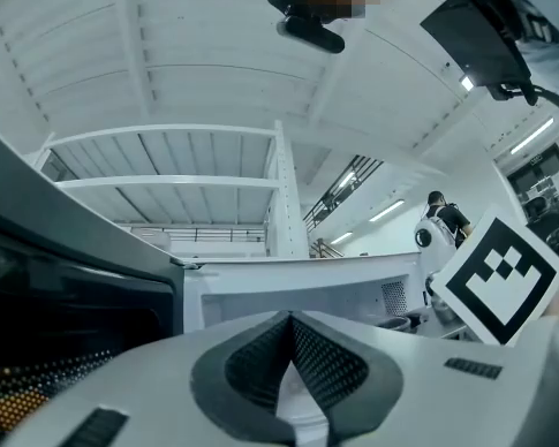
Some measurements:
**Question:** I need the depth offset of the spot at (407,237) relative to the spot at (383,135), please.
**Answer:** 1.30 m.

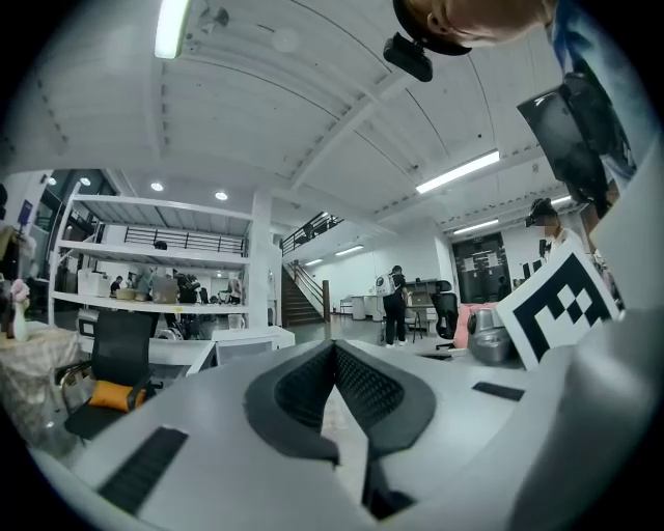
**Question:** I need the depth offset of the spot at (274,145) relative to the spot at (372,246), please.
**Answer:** -3.15 m.

